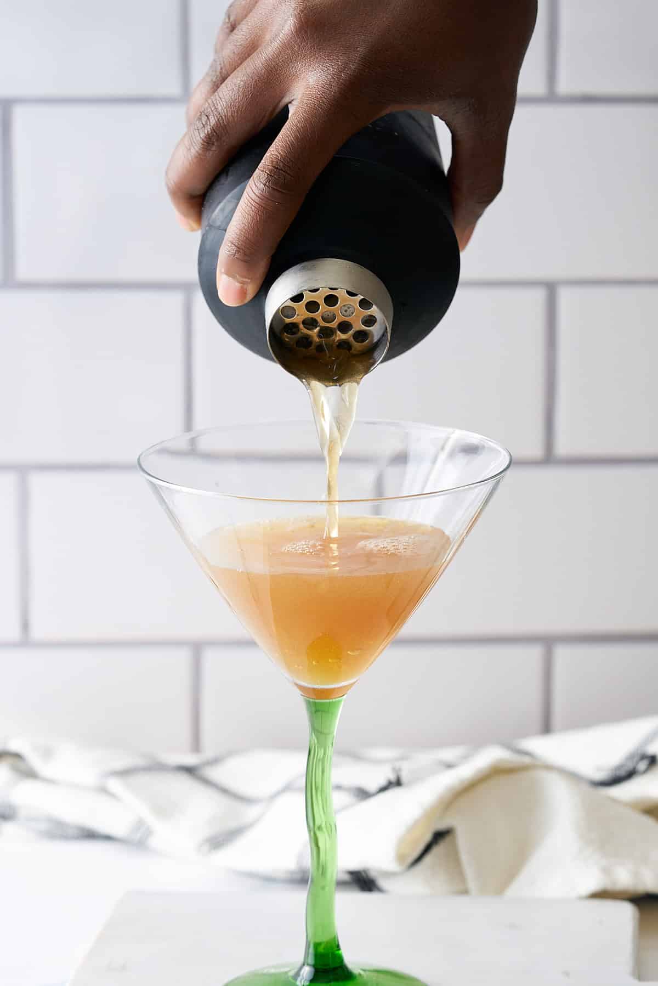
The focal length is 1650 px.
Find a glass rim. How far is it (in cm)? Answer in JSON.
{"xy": [320, 501], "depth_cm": 51.3}
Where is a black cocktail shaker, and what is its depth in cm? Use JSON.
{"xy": [347, 251], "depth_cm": 50.2}
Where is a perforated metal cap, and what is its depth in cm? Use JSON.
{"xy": [328, 320], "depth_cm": 51.8}
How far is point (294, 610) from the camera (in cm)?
54.7
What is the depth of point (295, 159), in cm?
49.0
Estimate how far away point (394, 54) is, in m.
0.507
